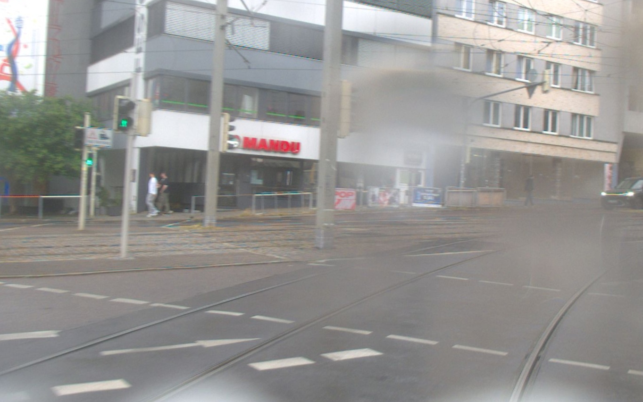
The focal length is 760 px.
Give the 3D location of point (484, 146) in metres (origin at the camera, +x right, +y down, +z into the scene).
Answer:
(9.20, -2.95, 42.92)

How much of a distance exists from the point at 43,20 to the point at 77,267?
34104 mm

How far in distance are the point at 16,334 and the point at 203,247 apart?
8729 mm

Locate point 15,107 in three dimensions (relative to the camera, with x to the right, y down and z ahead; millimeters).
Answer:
(-15281, -4446, 38166)

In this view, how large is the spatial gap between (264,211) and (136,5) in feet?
37.7

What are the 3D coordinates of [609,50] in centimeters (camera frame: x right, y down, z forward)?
(1845, -918, 4831)

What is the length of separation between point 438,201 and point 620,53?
19999mm

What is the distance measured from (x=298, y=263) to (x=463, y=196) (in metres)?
26.3

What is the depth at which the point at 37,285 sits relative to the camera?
1045cm

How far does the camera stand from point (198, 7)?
33.7 m

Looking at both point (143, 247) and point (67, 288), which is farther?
point (143, 247)

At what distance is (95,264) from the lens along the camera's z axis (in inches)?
501

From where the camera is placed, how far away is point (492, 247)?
52.2ft

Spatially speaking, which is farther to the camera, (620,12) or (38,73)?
(620,12)

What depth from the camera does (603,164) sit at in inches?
1948

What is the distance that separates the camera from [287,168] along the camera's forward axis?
3792cm

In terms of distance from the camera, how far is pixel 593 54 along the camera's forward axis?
47536mm

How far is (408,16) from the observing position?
3990 centimetres

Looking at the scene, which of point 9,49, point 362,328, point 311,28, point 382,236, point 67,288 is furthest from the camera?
point 9,49

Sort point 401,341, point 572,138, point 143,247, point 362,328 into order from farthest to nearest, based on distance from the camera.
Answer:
point 572,138
point 143,247
point 362,328
point 401,341

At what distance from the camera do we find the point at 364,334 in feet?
24.5

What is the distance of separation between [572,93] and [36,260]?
39.6 m

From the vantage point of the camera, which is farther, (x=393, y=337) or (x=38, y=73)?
(x=38, y=73)
